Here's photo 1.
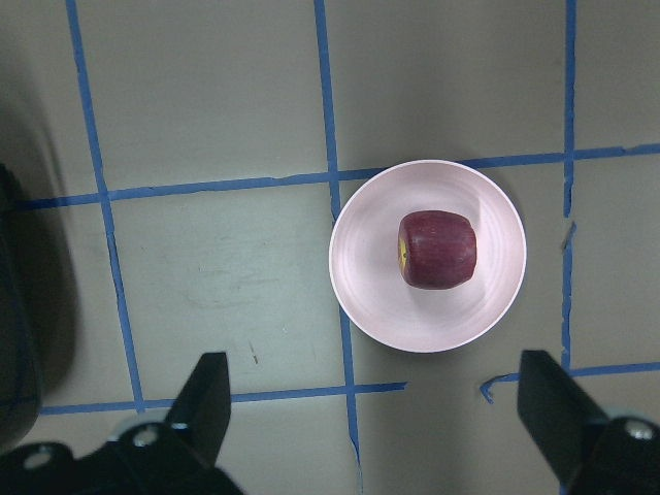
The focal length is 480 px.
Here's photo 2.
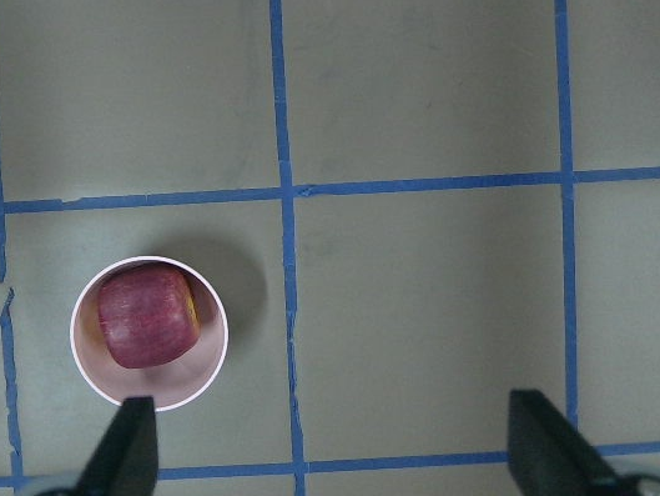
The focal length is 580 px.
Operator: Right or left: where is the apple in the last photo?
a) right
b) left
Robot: b
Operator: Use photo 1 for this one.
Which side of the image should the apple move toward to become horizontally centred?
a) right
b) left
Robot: b
